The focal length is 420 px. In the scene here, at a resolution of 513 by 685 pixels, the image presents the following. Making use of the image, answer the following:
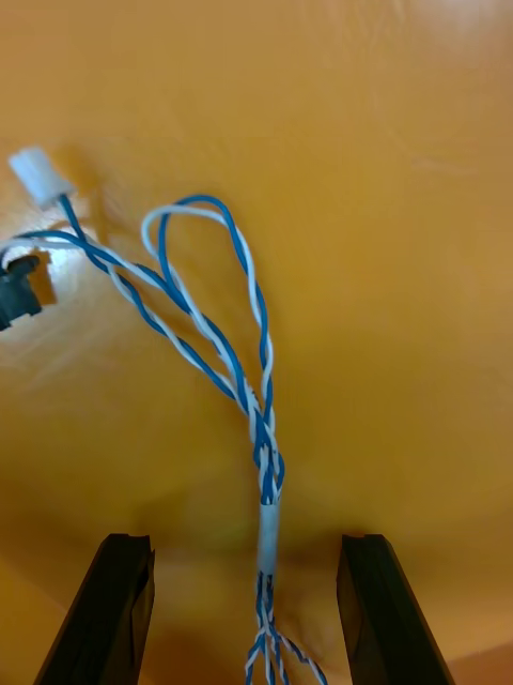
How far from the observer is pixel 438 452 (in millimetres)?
90

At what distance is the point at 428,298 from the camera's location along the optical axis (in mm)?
77

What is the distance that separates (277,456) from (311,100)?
0.066 m

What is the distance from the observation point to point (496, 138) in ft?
0.215

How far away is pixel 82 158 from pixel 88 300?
0.025 meters

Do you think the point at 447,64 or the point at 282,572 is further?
the point at 282,572

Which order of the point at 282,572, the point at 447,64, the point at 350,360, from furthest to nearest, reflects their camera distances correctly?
the point at 282,572 → the point at 350,360 → the point at 447,64

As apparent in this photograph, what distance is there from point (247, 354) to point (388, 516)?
53 millimetres

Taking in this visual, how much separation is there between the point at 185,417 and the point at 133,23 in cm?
7.1

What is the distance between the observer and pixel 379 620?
0.256ft

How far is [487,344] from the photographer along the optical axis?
0.261ft

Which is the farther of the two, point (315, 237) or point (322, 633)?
point (322, 633)

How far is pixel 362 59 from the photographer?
63 mm

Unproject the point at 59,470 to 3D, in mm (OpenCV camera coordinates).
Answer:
(-45, 31, 100)

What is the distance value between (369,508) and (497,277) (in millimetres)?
58

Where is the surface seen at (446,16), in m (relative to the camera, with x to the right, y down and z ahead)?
(0.029, -0.047, 0.060)

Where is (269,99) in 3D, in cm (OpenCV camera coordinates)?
(0.4, -3.8, 6.6)

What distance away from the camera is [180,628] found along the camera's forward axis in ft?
0.399

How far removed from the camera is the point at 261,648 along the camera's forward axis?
11.5cm

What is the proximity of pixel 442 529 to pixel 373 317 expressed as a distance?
2.27 inches

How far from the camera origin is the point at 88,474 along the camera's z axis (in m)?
0.100

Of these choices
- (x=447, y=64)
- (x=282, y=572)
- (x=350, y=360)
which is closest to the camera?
(x=447, y=64)

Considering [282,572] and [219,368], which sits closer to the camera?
[219,368]
